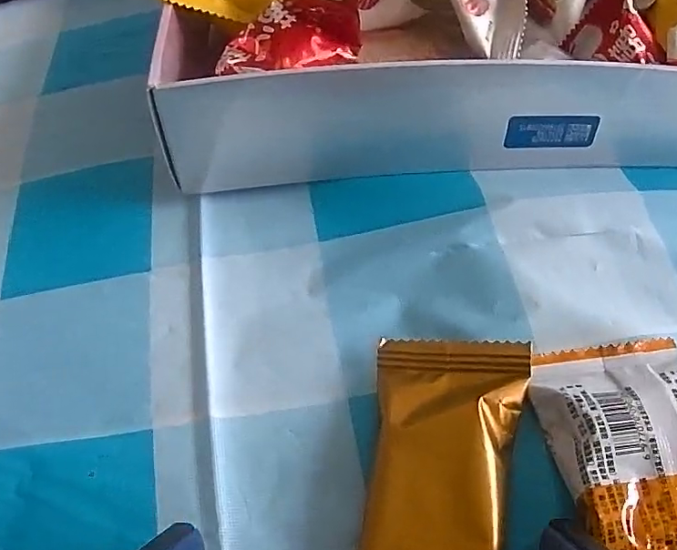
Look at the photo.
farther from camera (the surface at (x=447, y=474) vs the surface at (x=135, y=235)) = The surface at (x=135, y=235)
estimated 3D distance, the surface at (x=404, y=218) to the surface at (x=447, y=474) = 0.093 metres
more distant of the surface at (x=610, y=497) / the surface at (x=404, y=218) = The surface at (x=404, y=218)
